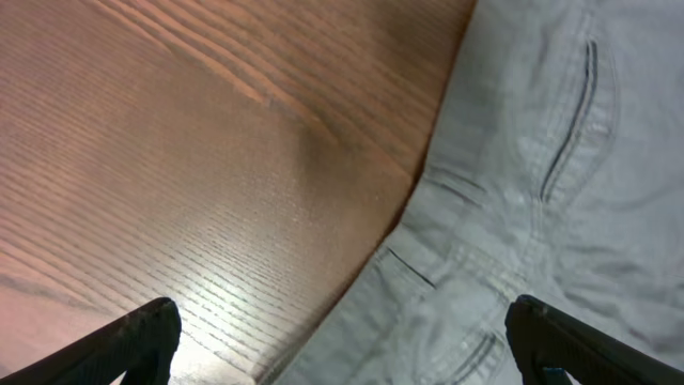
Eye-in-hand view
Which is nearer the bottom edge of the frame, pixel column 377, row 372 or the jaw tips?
Pixel column 377, row 372.

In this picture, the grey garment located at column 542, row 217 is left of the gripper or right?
Right.

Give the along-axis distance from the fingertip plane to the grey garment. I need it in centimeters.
17.6 cm.

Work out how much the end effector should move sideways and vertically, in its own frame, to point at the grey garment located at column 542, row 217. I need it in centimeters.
Right by 16.3 cm, down by 7.1 cm.

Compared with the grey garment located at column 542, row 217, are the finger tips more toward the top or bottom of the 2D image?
Bottom.

